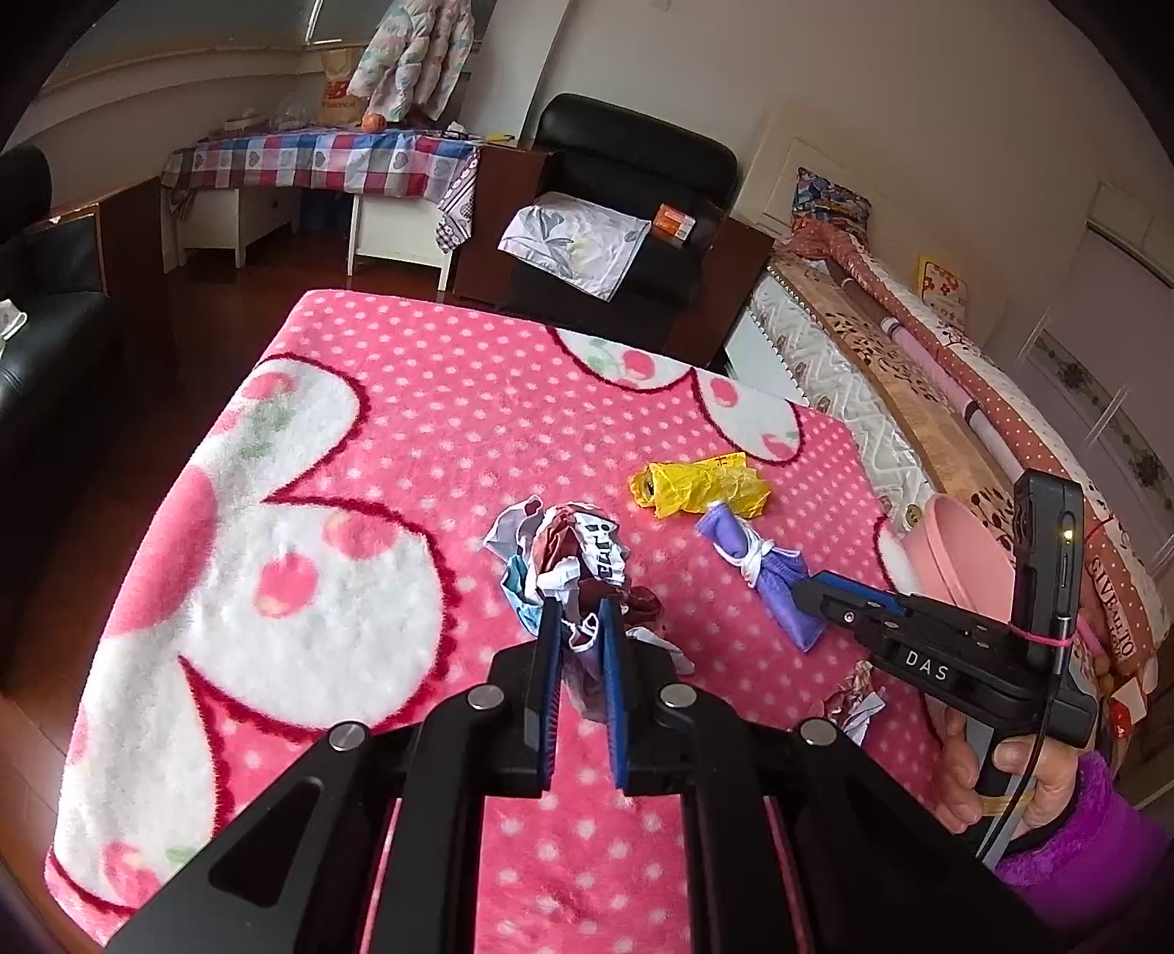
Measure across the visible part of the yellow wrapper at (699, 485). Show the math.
Real span: about 3.1 cm
Opposite edges: (699, 461), (699, 513)
Apparent span = 513 - 461 = 52 px
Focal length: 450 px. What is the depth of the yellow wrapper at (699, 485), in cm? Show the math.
Depth = focal length * real span / apparent span = 450 * 3.1 / 52 = 26.8 cm
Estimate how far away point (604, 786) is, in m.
0.151
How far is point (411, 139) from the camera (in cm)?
95.1
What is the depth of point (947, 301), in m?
1.531
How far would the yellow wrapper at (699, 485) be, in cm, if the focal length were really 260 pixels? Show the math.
Depth = focal length * real span / apparent span = 260 * 3.1 / 52 = 15.5 cm
